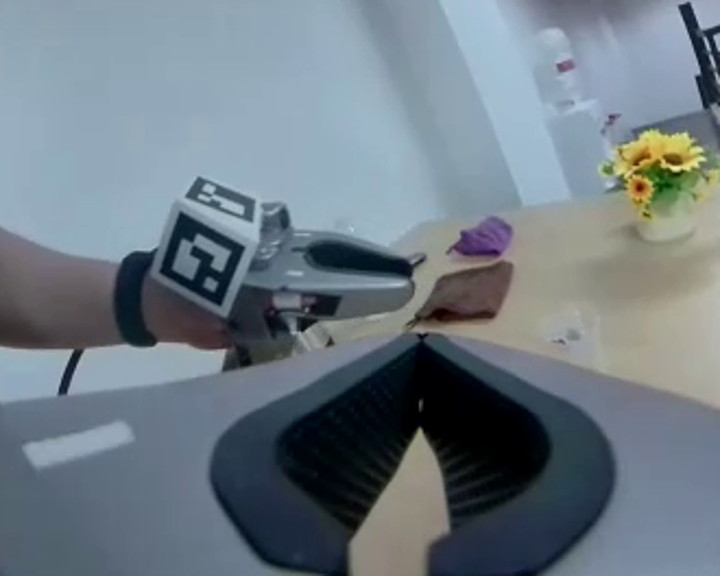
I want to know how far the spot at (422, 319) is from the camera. ~24.6 inches
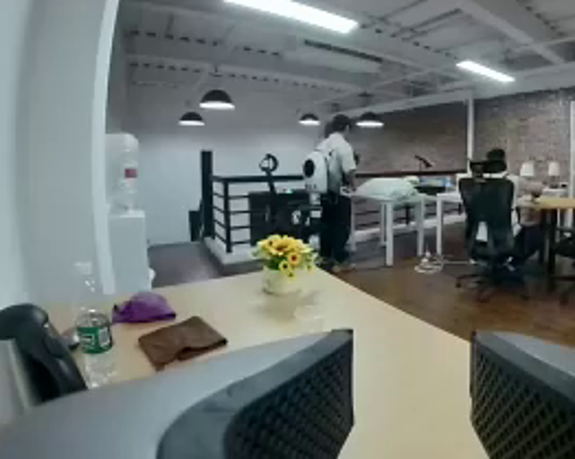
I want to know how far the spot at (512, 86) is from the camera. ~157.3 inches
